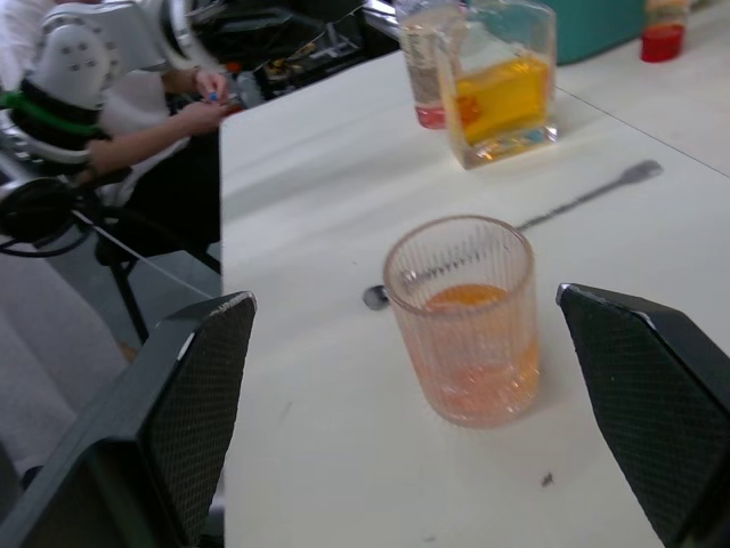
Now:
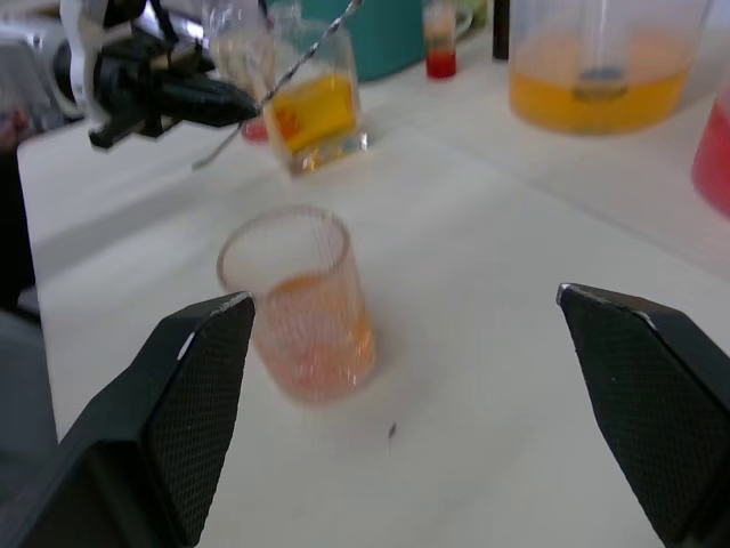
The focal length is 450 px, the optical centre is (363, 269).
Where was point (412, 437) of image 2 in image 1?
[571, 494]
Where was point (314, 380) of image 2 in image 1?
[466, 401]
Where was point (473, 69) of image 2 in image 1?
[706, 48]
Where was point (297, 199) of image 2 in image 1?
[468, 192]
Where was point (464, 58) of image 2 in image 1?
[696, 34]
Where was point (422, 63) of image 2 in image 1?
[638, 42]
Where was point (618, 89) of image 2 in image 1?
out of view
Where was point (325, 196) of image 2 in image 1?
[500, 192]
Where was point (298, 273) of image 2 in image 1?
[465, 283]
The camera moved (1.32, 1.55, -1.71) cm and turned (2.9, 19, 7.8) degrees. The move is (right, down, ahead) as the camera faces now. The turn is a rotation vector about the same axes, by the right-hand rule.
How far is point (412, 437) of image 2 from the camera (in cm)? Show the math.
Match in image 1: (571, 494)
Lens distortion: small
With the camera's turn undone = (571, 494) rotated by (-2.9, -19, -7.8) degrees = (439, 481)
Parallax in y = 481 - 437 = 44 px
Pixels from centre = 481 - 269 = 212 px
Depth = (focal length · move down - pixels from centre · move ahead) / parallax = (450 · 1.55 - 212 · (-1.71)) / 44 = (697.5 - (-362.52)) / 44 = 1060.02 / 44 = 24.1 cm
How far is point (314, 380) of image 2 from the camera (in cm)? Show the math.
Match in image 1: (466, 401)
Lens distortion: small
With the camera's turn undone = (466, 401) rotated by (-2.9, -19, -7.8) degrees = (334, 417)
Parallax in y = 417 - 380 = 37 px
Pixels from centre = 417 - 269 = 148 px
Depth = (focal length · move down - pixels from centre · move ahead) / parallax = (450 · 1.55 - 148 · (-1.71)) / 37 = (697.5 - (-253.08)) / 37 = 950.58 / 37 = 25.7 cm
